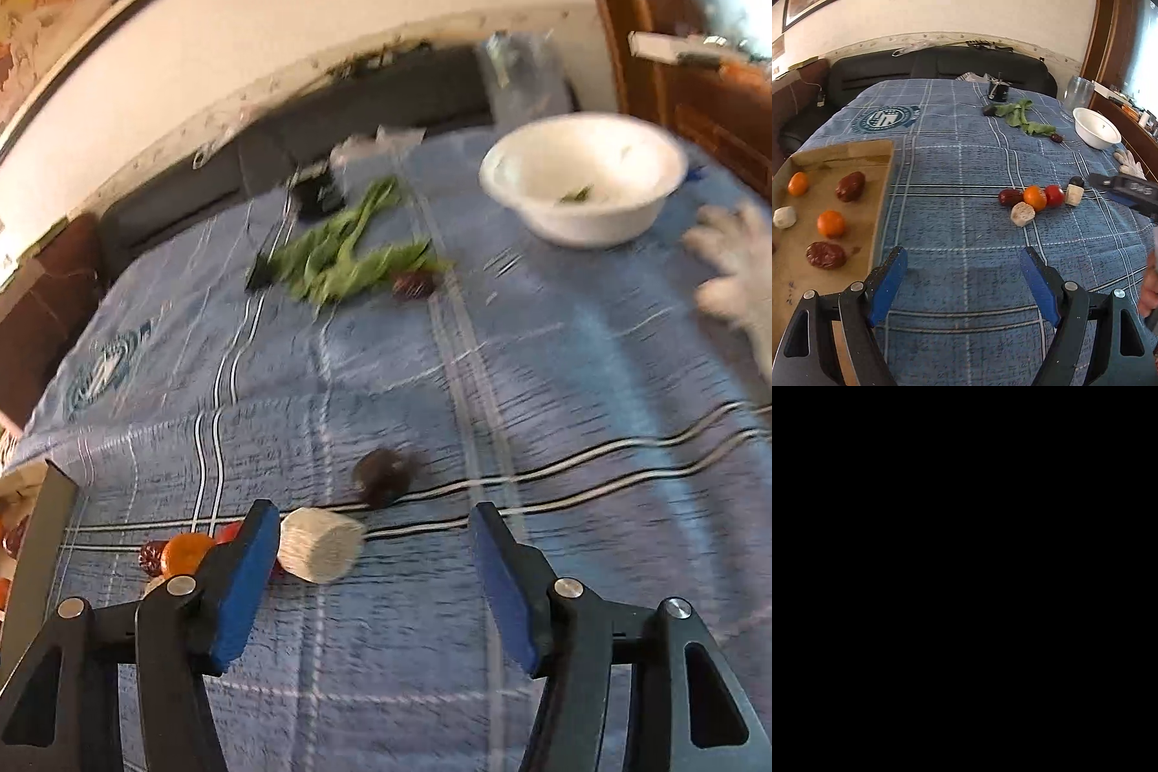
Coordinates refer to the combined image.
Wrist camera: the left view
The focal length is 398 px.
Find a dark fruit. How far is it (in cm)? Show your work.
Location: (381, 470)
Edges: (375, 449), (400, 497)
Span in pixels = √((400 - 375)² + (497 - 449)²) = 54 px
Actual span ≈ 2.3 cm
Distance from the camera = focal length × actual span / span in pixels = 398 × 2.3 / 54 = 17.0 cm
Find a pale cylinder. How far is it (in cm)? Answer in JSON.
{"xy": [322, 543], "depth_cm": 14.6}
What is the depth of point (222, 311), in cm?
35.1
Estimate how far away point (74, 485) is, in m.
0.27
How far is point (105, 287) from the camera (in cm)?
140.1
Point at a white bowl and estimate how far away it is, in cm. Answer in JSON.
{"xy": [582, 179], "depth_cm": 24.8}
